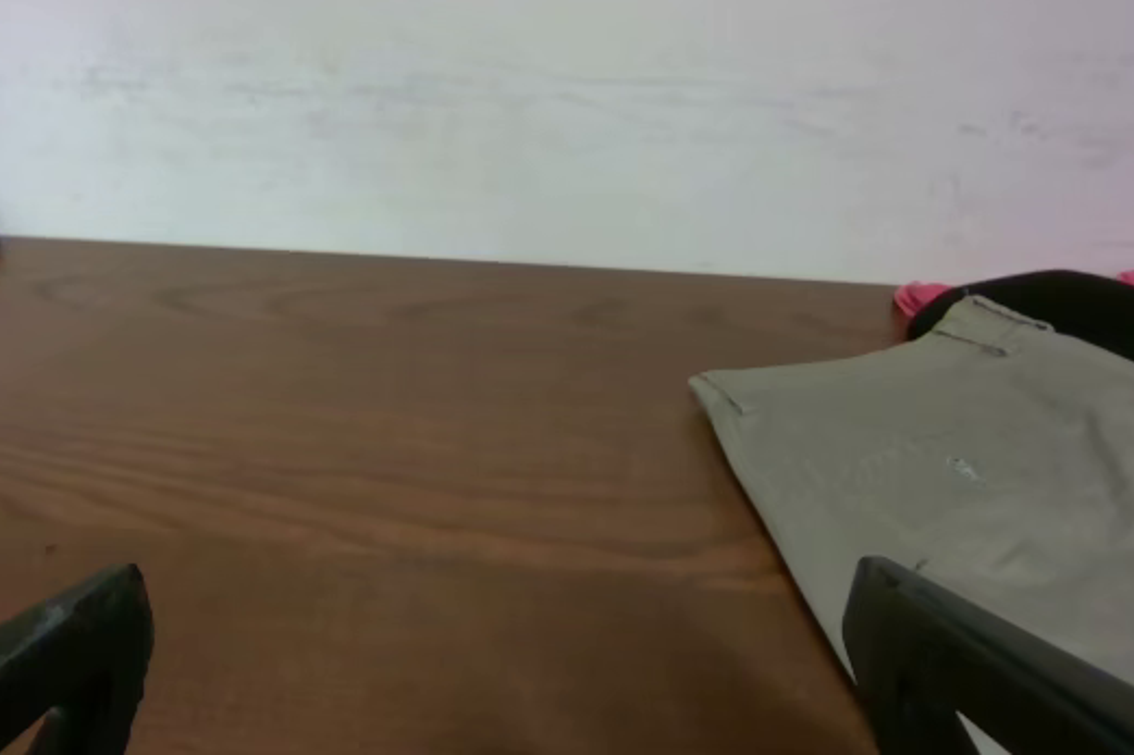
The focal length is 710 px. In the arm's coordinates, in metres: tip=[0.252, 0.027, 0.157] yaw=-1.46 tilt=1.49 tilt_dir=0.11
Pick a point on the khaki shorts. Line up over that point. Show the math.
Khaki shorts: pixel (978, 473)
Going straight down, the gripper lands: below the image
Offset right in the image ≈ 0.230 m
Offset up in the image ≈ 0.204 m
Image right, in the arm's axes = (cos(yaw), sin(yaw)) = (cos(-1.46), sin(-1.46)) = (0.111, -0.994)
Image up, in the arm's axes = (-sin(yaw), cos(yaw)) = (0.994, 0.111)
Move = offset right × image right + offset up × image up = 0.230 × (0.111, -0.994) + 0.204 × (0.994, 0.111) = (0.228, -0.206) m
Goal = tip + move = (0.252, 0.027) + (0.228, -0.206) = (0.480, -0.179) m
Distance to move = √(0.228² + (-0.206)²) = 0.307 m
Lined up already (within 0.02 m)? 0.307 ≥ 0.02, so no
